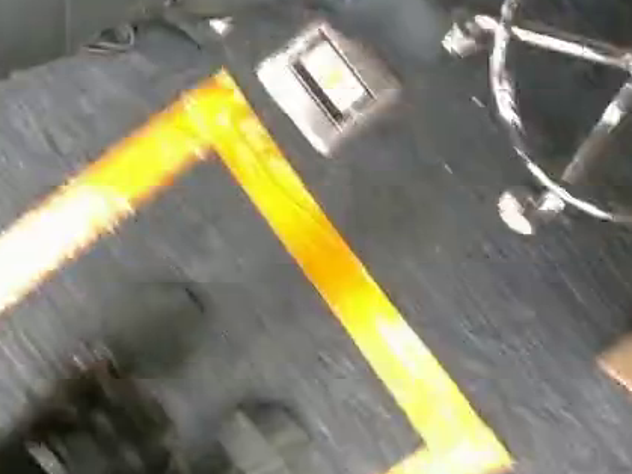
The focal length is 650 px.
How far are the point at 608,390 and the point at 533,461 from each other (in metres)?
0.125

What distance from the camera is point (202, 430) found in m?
0.798

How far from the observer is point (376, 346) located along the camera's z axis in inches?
30.91

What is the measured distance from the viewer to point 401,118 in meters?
0.755

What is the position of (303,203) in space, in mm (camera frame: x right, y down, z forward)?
(-15, -40, 767)

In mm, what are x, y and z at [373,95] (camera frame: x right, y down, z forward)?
(65, -163, 751)

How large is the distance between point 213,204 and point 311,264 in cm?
13.7

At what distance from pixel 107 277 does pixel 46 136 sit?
186 millimetres

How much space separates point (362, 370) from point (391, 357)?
1.52 inches

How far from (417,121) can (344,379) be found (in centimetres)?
32.1

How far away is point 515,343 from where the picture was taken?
2.574 feet

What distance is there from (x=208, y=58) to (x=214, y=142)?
99mm

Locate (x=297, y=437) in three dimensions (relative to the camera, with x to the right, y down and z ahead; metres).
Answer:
(-0.023, 0.247, 0.797)

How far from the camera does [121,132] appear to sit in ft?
2.510

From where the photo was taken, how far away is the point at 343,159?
0.760 metres

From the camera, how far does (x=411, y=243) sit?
2.530 feet

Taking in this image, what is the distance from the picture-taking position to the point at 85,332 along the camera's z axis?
0.790 metres

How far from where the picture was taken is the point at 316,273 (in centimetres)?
77.6
